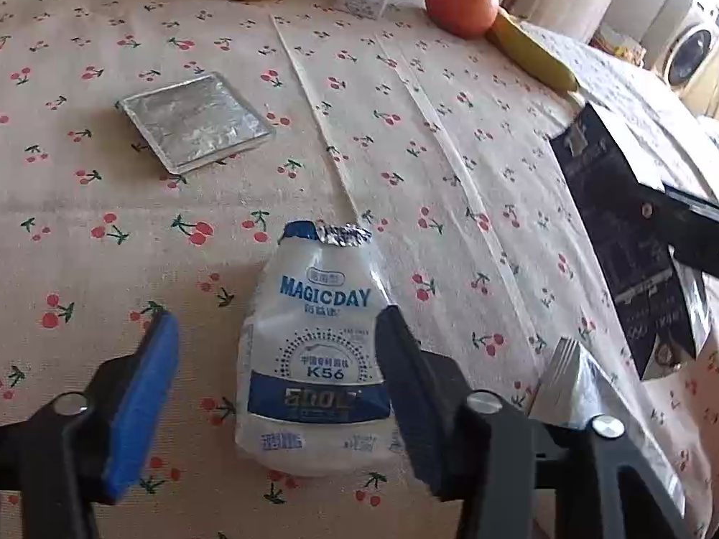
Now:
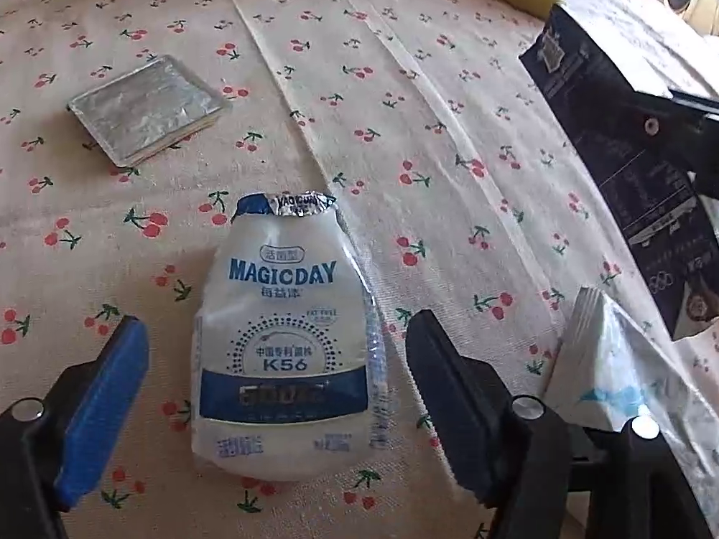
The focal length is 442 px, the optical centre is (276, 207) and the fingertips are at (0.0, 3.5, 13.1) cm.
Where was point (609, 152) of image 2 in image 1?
[610, 225]
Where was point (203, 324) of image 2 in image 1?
[254, 330]
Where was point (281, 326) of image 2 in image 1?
[323, 339]
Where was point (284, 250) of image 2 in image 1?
[327, 273]
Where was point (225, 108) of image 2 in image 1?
[270, 134]
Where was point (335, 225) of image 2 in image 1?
[370, 257]
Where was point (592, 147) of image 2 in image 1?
[598, 220]
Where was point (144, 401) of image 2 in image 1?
[184, 396]
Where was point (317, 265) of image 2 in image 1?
[354, 290]
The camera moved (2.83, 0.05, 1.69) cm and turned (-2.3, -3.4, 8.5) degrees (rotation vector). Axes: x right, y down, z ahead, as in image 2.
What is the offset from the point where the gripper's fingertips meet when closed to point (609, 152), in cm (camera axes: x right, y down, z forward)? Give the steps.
Same point in image 1: (610, 225)
Lens distortion: too large to triangulate
Estimated depth ~ 12.2 cm
Right of the camera ~ 11.7 cm
Down from the camera ~ -1.9 cm
Offset = (right, down, depth) - fingertips = (11.7, -1.9, 12.2) - (0.0, 3.5, 13.1) = (11.7, -5.4, -0.9) cm
Between the fingers? no
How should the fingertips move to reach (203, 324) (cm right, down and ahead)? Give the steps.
Same point in image 1: (254, 330)
Lens distortion: small
Without the rotation = (254, 330) rotated by (2.3, 3.4, -8.5) degrees = (297, 311)
Shift in x = 297 - 203 = 94 px
Pixels from centre = 297 - 276 = 21 px
Depth = (focal length * move right - pixels from centre * move ahead) / shift = (442 * 2.83 - 21 * 1.69) / 94 = (1250.86 - 35.49) / 94 = 1215.37 / 94 = 12.9 cm
Right of the camera = (x - centre x) * depth / focal length = (203 - 276) * 12.9 / 442 = -2.1 cm
Down from the camera = (y - centre y) * depth / focal length = (324 - 207) * 12.9 / 442 = 3.4 cm
Offset = (right, down, depth) - fingertips = (-2.1, 3.4, 12.9) - (0.0, 3.5, 13.1) = (-2.1, -0.1, -0.2) cm
Between the fingers? maybe
